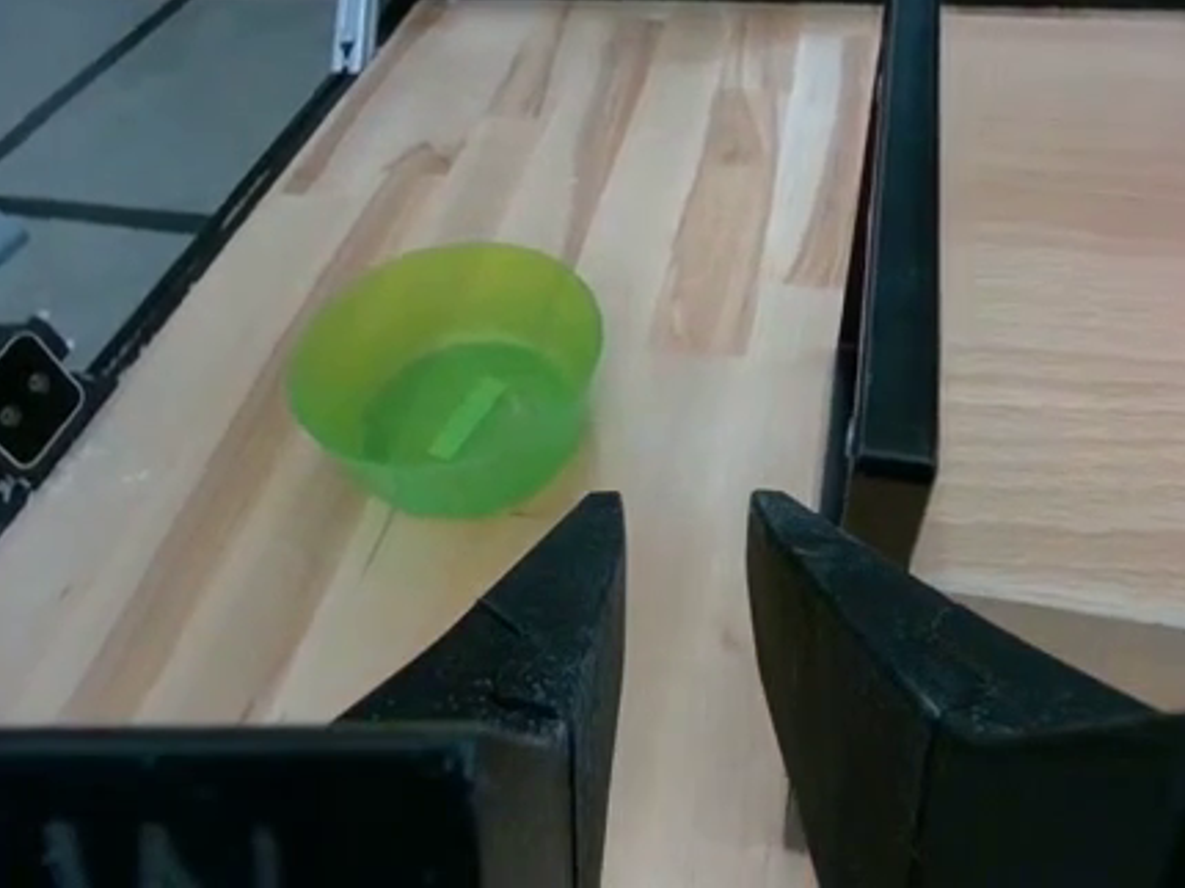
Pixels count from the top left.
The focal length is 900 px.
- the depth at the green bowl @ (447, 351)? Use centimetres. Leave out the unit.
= 39.7
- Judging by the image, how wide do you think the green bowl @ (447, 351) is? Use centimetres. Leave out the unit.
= 11.6
